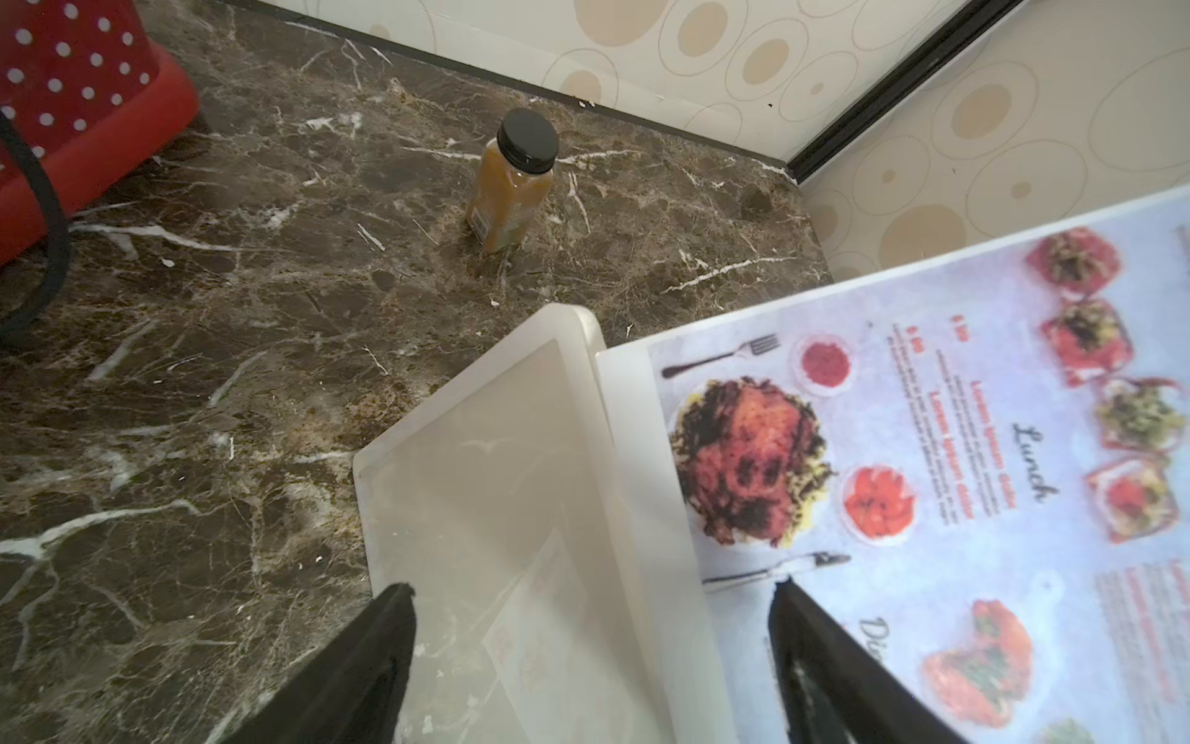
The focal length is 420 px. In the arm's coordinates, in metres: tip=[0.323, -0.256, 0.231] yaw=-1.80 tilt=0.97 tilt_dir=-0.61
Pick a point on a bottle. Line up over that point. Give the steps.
Bottle: pixel (514, 179)
Where the gripper would land: (431, 579)
Gap right in the picture ≈ 0.008 m
Gap up in the picture ≈ 0.246 m
Picture right, in the arm's axes = (cos(yaw), sin(yaw)) = (cos(-1.80), sin(-1.80)) = (-0.227, -0.974)
Picture up, in the arm's axes = (-sin(yaw), cos(yaw)) = (0.974, -0.227)
Move = gap right × picture right + gap up × picture up = 0.008 × (-0.227, -0.974) + 0.246 × (0.974, -0.227) = (0.238, -0.064) m
Target = tip + move = (0.323, -0.256) + (0.238, -0.064) = (0.561, -0.320) m
Distance to move = √(0.238² + (-0.064)²) = 0.246 m
Lined up before moving (within 0.02 m)? 0.246 ≥ 0.02, so no
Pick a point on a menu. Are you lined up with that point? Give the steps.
Menu: pixel (927, 427)
Where the gripper would land: (431, 579)
Gap right in the picture ≈ 0.066 m
Gap up in the picture ≈ 0.036 m
Picture right, in the arm's axes = (cos(yaw), sin(yaw)) = (cos(-1.80), sin(-1.80)) = (-0.227, -0.974)
Picture up, in the arm's axes = (-sin(yaw), cos(yaw)) = (0.974, -0.227)
Move = gap right × picture right + gap up × picture up = 0.066 × (-0.227, -0.974) + 0.036 × (0.974, -0.227) = (0.020, -0.072) m
Target = tip + move = (0.323, -0.256) + (0.020, -0.072) = (0.343, -0.328) m
Distance to move = √(0.020² + (-0.072)²) = 0.075 m
Lined up (within 0.02 m)? 0.075 ≥ 0.02, so no
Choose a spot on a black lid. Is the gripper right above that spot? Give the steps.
Black lid: pixel (527, 137)
Where the gripper would land: (431, 579)
Gap right in the picture ≈ 0.008 m
Gap up in the picture ≈ 0.262 m
Picture right, in the arm's axes = (cos(yaw), sin(yaw)) = (cos(-1.80), sin(-1.80)) = (-0.227, -0.974)
Picture up, in the arm's axes = (-sin(yaw), cos(yaw)) = (0.974, -0.227)
Move = gap right × picture right + gap up × picture up = 0.008 × (-0.227, -0.974) + 0.262 × (0.974, -0.227) = (0.253, -0.067) m
Target = tip + move = (0.323, -0.256) + (0.253, -0.067) = (0.576, -0.323) m
Distance to move = √(0.253² + (-0.067)²) = 0.262 m
Lined up (within 0.02 m)? 0.262 ≥ 0.02, so no
